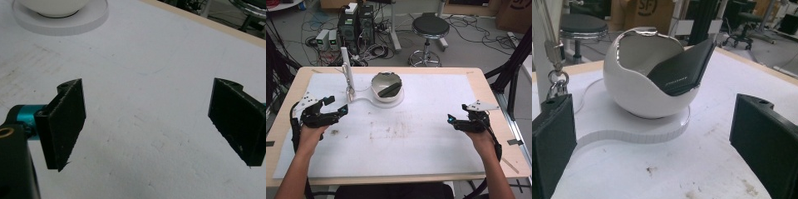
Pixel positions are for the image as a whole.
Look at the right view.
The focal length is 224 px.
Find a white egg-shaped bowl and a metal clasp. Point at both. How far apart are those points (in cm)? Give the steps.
White egg-shaped bowl: at (642, 85), depth ≈ 25.7 cm
Metal clasp: at (556, 79), depth ≈ 21.2 cm
Offset in the image plane ≈ 8.4 cm
Depth offset = 25.7 − 21.2 = 4.5 cm
Total distance = √(offset in the image plane² + depth offset²) = √(8.4² + 4.5²) = 9.5 cm
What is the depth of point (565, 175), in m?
0.23
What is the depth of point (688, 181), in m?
0.25
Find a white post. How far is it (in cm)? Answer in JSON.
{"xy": [544, 33], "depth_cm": 18.7}
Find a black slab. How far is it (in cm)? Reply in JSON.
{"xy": [680, 68], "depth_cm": 28.4}
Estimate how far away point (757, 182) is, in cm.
26.3
